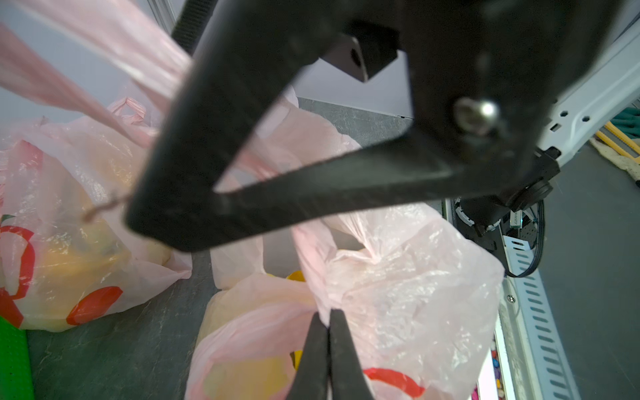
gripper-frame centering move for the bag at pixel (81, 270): left 25.4 cm and down 8.2 cm
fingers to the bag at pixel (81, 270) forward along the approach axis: 11.6 cm
